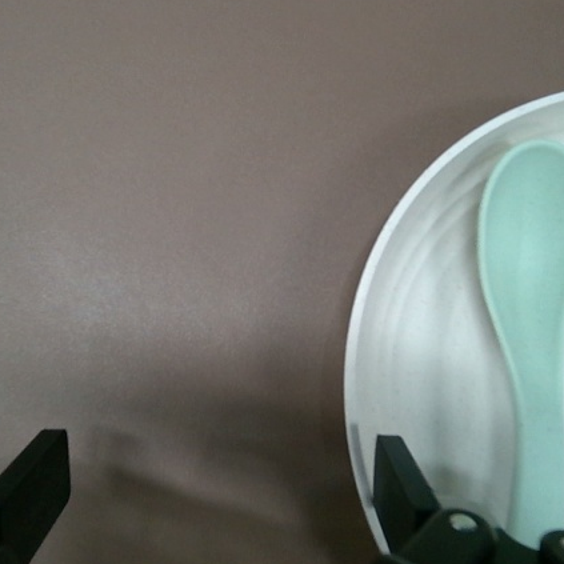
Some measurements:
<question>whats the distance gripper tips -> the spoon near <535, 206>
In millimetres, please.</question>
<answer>138 millimetres.</answer>
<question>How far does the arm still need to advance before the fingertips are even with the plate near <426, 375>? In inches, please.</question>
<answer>0.7 inches.</answer>
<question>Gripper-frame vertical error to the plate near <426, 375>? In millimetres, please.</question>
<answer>Up 23 millimetres.</answer>
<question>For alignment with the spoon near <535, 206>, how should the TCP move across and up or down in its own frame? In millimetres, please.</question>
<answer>Right 109 millimetres, up 82 millimetres.</answer>
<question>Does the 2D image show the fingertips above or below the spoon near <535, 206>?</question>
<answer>Below.</answer>
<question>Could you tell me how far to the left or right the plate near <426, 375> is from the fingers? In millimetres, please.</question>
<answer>Right 71 millimetres.</answer>
